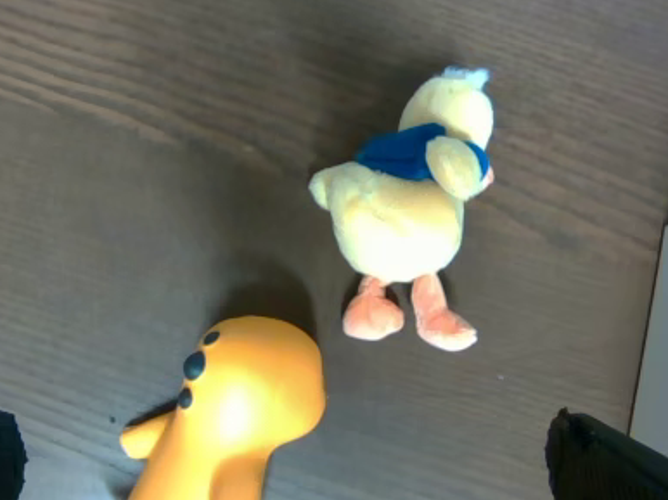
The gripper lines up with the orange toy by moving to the left.
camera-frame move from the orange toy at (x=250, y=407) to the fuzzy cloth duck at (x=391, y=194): 6.5 centimetres right, 9.4 centimetres up and 2.0 centimetres forward
